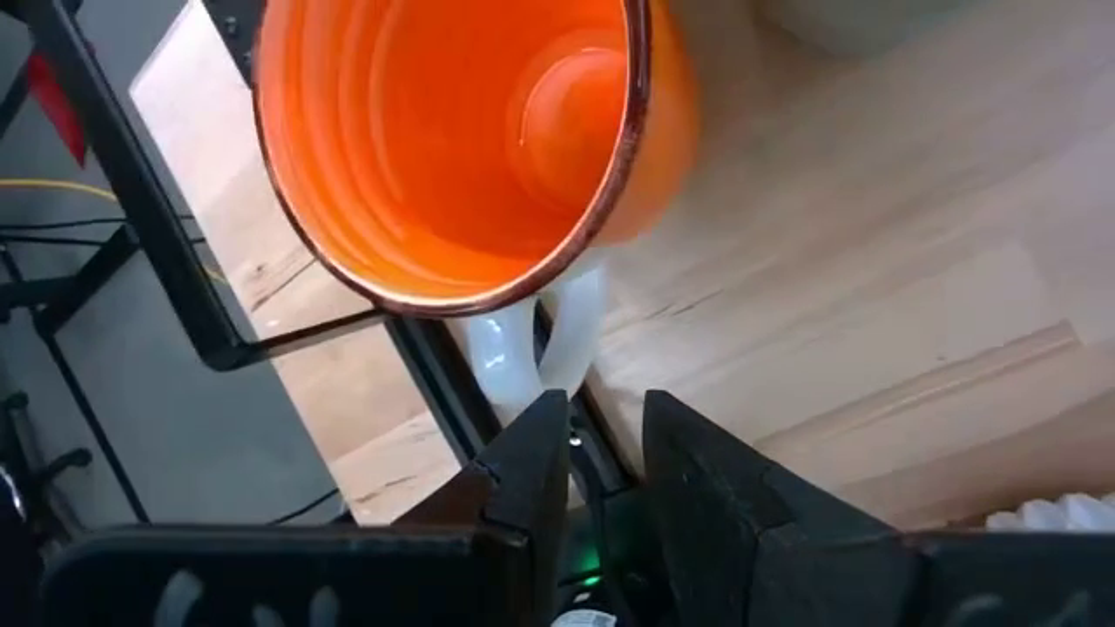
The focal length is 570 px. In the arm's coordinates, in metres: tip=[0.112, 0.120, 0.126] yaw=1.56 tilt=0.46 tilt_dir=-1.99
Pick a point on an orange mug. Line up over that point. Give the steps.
Orange mug: pixel (554, 140)
Where the gripper would land: (725, 311)
Error right in the image ≈ -0.054 m
Error up in the image ≈ 0.065 m
Image right, in the arm's axes = (cos(yaw), sin(yaw)) = (cos(1.56), sin(1.56)) = (0.011, 1.000)
Image up, in the arm's axes = (-sin(yaw), cos(yaw)) = (-1.000, 0.011)
Move = error right × image right + error up × image up = -0.054 × (0.011, 1.000) + 0.065 × (-1.000, 0.011) = (-0.066, -0.053) m
Goal = tip + move = (0.112, 0.120) + (-0.066, -0.053) = (0.046, 0.067) m
Distance to move = √((-0.066)² + (-0.053)²) = 0.085 m
Lined up to begin with (within 0.02 m)? 0.085 ≥ 0.02, so no
